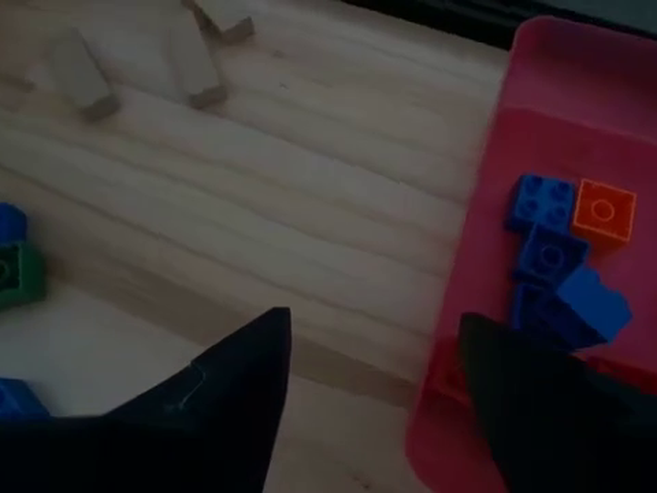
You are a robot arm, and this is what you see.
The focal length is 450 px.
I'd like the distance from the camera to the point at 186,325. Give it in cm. It's 26.7 cm away.
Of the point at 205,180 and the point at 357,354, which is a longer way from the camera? The point at 205,180 is farther.
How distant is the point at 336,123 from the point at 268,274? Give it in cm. About 11.6 cm, straight-line.
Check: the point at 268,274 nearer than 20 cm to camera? no
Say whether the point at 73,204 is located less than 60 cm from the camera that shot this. yes
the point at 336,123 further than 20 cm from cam yes
